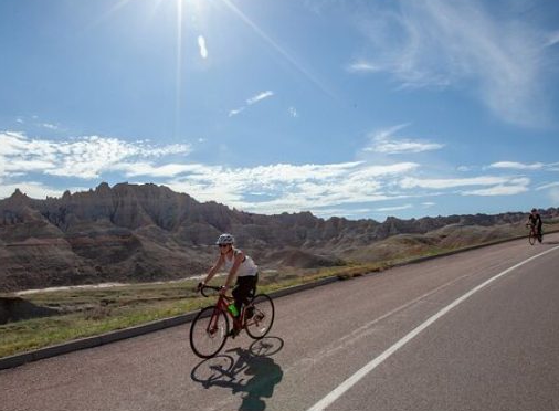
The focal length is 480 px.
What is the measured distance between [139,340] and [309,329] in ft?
11.1

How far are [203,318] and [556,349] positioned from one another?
5.47m

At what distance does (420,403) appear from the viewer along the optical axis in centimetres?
526

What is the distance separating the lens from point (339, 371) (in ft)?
21.2

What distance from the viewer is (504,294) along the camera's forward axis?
41.6ft

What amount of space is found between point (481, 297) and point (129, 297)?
165 feet

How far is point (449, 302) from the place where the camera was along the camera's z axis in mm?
11899

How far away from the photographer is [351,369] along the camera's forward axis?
653cm

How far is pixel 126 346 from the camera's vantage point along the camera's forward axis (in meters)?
8.65

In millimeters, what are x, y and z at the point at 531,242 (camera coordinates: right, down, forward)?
(15928, 2413, 31213)

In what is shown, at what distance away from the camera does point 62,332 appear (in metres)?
10.8

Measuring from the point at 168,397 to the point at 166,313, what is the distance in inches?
256

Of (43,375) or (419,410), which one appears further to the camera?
(43,375)

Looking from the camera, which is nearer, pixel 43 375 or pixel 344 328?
pixel 43 375

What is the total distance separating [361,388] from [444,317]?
4890 mm

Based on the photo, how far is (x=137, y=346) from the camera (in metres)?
8.59

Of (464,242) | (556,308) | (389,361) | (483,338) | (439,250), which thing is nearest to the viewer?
(389,361)

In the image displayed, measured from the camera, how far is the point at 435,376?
6.23 m

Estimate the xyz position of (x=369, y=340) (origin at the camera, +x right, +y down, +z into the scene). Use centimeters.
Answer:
(153, 233, 818)

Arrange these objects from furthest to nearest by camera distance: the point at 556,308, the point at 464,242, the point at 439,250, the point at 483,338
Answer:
the point at 464,242, the point at 439,250, the point at 556,308, the point at 483,338

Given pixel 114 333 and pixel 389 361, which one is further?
pixel 114 333

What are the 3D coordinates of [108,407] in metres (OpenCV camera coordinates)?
(-2.01, 2.38, 5.38)

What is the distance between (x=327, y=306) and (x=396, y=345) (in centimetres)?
447
